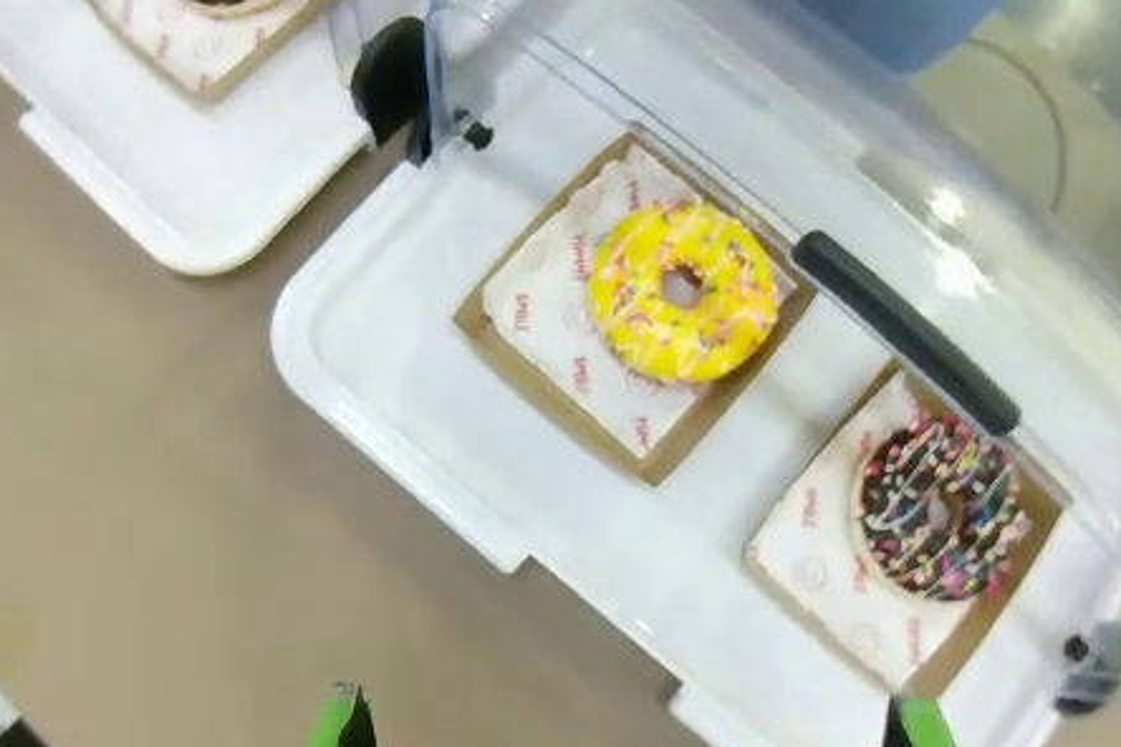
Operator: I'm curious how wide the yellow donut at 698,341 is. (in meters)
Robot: 0.091
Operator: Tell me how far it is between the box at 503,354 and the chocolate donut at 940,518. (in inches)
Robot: 9.3
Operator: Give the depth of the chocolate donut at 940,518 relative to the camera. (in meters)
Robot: 0.435
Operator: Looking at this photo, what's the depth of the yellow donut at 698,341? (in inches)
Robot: 17.1
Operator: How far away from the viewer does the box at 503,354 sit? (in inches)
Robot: 17.9
